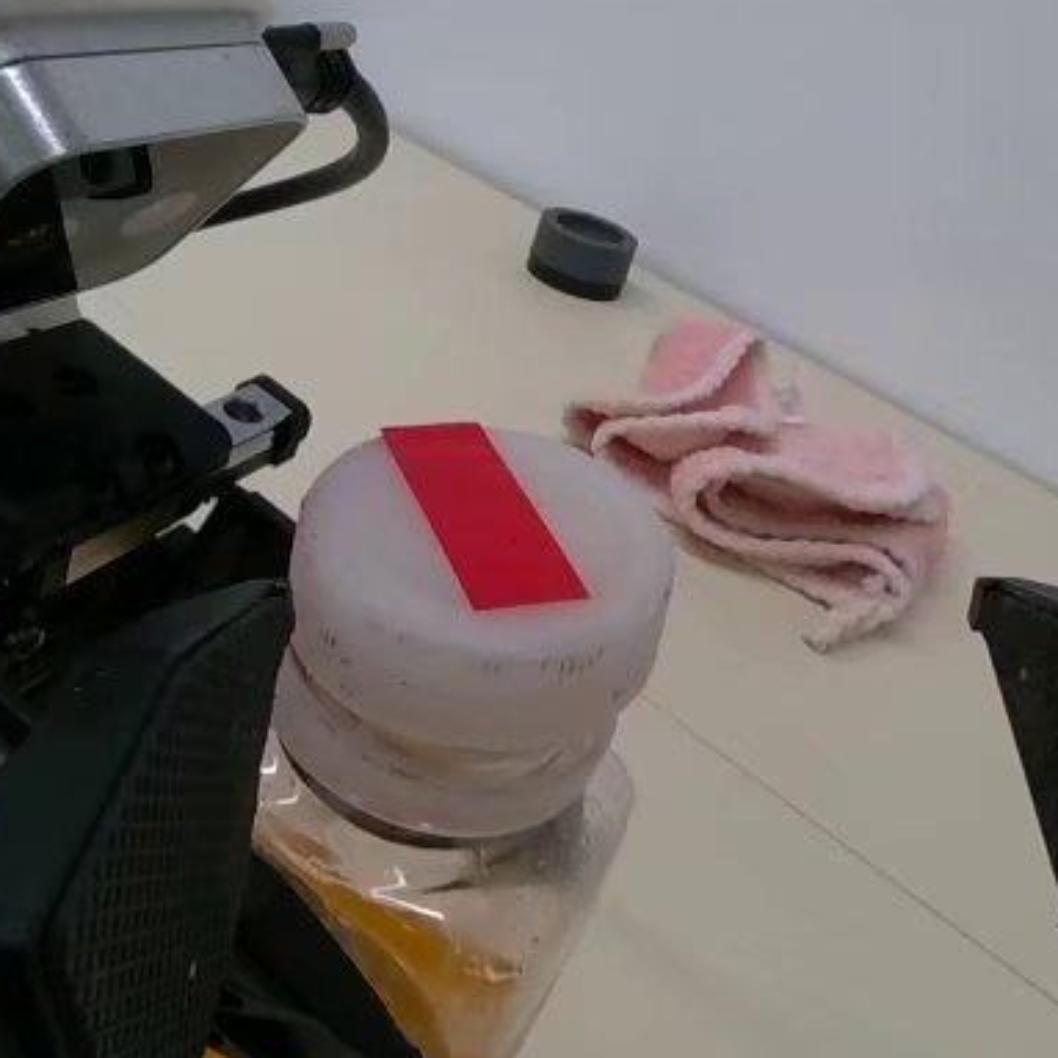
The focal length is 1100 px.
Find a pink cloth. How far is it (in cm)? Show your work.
Position in the image: (835, 512)
Endpoints: (648, 363), (913, 593)
Apparent size = sqrt((913 - 648)^2 + (593 - 363)^2) = 351 px
Actual size: about 16.3 cm
Depth = focal length * actual size / apparent size = 1100 * 16.3 / 351 = 51.1 cm
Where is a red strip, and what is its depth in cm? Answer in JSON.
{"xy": [504, 553], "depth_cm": 10.9}
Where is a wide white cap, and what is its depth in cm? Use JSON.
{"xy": [448, 719], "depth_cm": 10.3}
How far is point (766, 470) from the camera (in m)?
0.455
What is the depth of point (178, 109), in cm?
10.4
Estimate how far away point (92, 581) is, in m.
0.152
